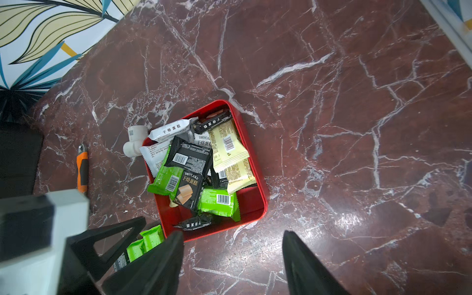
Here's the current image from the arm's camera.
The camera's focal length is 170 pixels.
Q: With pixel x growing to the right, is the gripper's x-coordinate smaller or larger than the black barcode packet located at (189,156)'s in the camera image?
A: larger
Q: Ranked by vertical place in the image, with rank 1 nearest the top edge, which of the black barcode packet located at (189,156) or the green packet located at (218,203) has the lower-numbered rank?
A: the black barcode packet
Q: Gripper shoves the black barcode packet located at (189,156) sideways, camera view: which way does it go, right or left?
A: left
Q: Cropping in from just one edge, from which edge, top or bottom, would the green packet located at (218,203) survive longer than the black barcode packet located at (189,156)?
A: top
